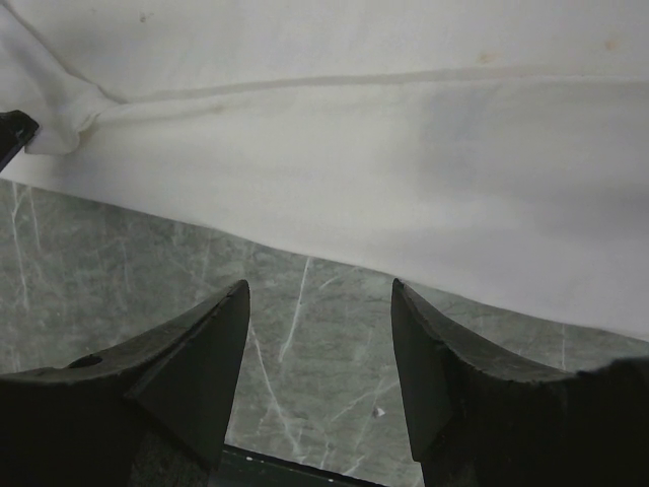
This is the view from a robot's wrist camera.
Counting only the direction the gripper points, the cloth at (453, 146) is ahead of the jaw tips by 0.09 metres.
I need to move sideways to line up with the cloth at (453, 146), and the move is 0.07 metres right.
